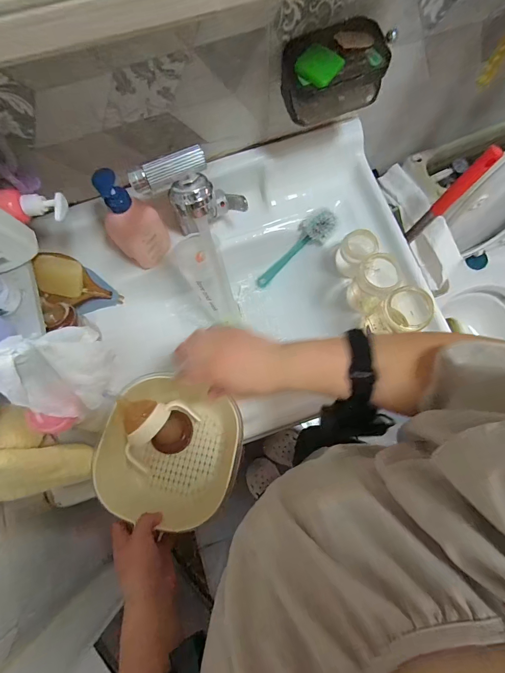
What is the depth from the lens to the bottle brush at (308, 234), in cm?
67.7
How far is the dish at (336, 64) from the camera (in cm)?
46.4
